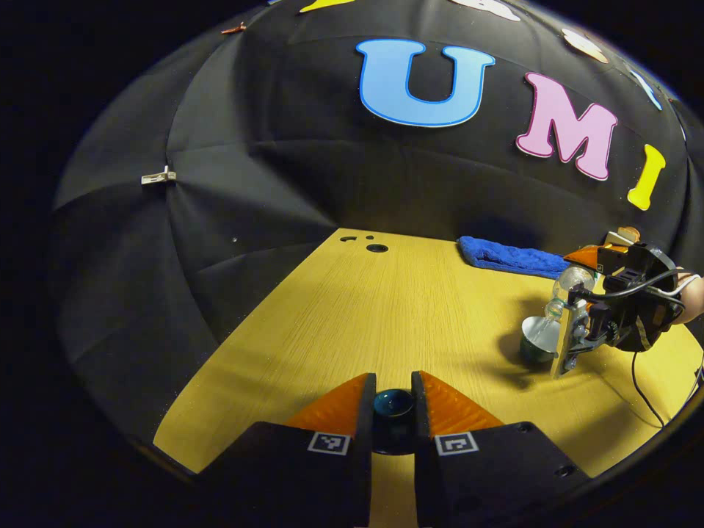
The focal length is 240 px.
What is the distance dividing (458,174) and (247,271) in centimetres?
68.1

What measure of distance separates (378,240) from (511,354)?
1.666 feet

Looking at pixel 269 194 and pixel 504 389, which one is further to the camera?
pixel 269 194

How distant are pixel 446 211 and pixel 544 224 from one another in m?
0.319

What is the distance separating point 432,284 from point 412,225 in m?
0.278

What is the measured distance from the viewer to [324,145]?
55.1 cm

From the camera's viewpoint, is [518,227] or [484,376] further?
[518,227]

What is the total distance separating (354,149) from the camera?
1.789ft

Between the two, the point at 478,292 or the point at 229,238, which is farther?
the point at 229,238

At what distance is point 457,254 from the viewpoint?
23.95 inches

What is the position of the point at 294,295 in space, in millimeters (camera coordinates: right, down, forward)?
(-103, 62, 412)

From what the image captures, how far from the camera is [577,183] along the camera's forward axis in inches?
16.06

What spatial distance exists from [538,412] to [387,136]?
664mm

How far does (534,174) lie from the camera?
0.453 meters

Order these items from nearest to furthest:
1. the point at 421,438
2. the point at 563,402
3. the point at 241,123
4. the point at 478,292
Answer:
the point at 421,438, the point at 563,402, the point at 478,292, the point at 241,123

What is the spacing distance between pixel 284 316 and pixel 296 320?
0.022 m

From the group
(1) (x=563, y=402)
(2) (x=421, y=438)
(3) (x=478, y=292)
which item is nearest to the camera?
(2) (x=421, y=438)

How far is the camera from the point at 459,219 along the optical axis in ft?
2.018

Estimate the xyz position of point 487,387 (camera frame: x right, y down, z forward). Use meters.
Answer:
(0.151, 0.166, 0.209)

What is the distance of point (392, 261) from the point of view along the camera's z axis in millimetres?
560

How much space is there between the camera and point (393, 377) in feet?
0.799

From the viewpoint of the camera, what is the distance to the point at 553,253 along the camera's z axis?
580 millimetres

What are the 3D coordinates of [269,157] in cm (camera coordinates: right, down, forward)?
(-24.8, -34.0, 58.9)
